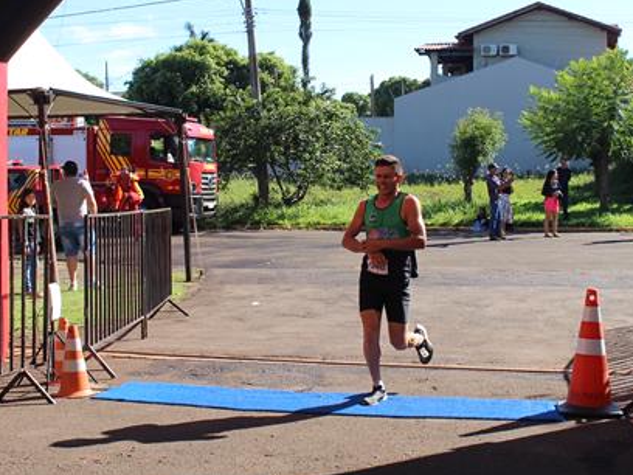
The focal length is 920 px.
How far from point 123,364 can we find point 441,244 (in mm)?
12676

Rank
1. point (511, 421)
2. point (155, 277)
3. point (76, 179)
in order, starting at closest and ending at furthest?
point (511, 421) < point (155, 277) < point (76, 179)

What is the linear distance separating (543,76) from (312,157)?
1829 centimetres

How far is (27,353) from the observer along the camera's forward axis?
8.77 meters

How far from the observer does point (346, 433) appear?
6.00 metres

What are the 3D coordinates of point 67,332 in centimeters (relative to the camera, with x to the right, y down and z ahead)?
(-194, 74, 727)

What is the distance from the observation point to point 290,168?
92.0 feet

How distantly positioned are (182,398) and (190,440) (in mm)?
1097

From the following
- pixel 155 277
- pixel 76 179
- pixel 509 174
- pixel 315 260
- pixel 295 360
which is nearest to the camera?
pixel 295 360

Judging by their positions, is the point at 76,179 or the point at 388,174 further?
the point at 76,179

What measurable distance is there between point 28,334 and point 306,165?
59.7 ft

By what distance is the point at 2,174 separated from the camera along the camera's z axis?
7936 millimetres

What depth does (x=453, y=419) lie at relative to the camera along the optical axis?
20.7 feet

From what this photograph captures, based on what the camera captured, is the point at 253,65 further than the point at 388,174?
Yes

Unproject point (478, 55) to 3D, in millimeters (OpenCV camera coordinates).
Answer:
(8727, -9812, 49082)

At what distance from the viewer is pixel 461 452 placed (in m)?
5.57

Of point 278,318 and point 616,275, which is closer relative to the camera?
point 278,318

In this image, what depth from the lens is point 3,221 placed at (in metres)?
7.30

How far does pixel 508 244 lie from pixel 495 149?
31.2 ft

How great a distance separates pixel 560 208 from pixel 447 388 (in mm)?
19176

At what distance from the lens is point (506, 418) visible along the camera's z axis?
20.8ft

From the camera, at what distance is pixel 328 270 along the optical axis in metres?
15.2

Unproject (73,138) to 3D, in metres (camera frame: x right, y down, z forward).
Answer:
(-6.76, -2.75, 25.84)
